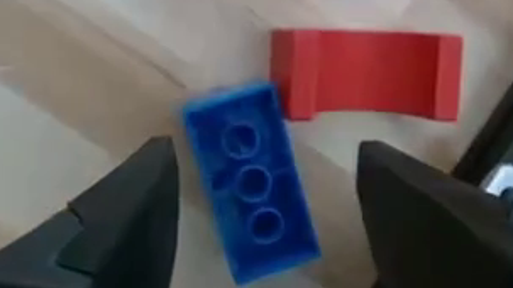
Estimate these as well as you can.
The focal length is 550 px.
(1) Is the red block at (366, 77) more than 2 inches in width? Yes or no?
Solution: No.
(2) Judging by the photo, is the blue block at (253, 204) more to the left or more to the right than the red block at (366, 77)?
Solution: left
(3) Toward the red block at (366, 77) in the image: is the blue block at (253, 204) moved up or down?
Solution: up
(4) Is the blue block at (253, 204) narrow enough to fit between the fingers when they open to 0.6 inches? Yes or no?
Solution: No.
